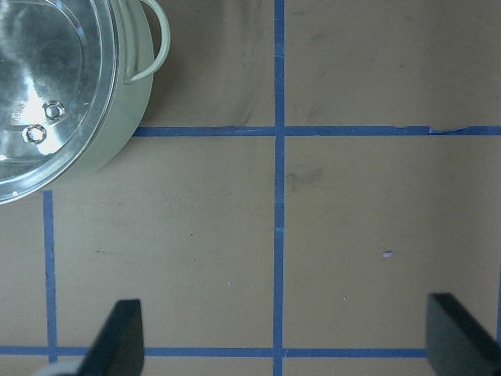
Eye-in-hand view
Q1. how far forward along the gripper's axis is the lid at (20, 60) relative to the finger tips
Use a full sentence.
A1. The approach depth from the fingertips to the lid at (20, 60) is about 26 cm.

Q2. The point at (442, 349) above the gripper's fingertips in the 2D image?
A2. No.

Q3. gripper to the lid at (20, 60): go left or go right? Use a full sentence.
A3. Horizontally, the lid at (20, 60) is offset from the gripper to the left.

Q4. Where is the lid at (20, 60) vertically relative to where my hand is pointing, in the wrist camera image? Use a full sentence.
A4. In end-effector coordinates, the vertical delta from the gripper's pointing axis to the lid at (20, 60) is 10 cm up.

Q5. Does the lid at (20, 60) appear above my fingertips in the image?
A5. Yes.

